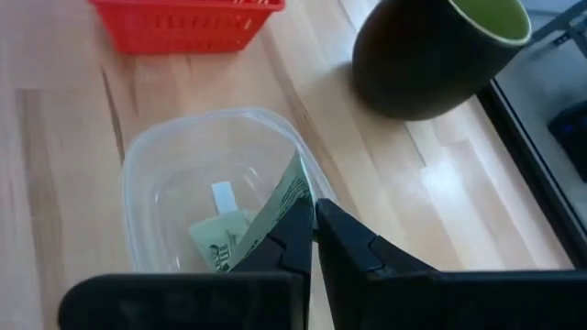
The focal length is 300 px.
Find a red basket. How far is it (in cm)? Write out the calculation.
Location: (156, 27)
Opposite edges: (106, 27), (260, 27)
Size in pixels = 260 - 106 = 154 px
Actual size ~ 9.2 cm
Depth = focal length * actual size / size in pixels = 300 * 9.2 / 154 = 17.9 cm
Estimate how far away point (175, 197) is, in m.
0.176
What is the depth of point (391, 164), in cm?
25.0
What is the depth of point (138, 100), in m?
0.190
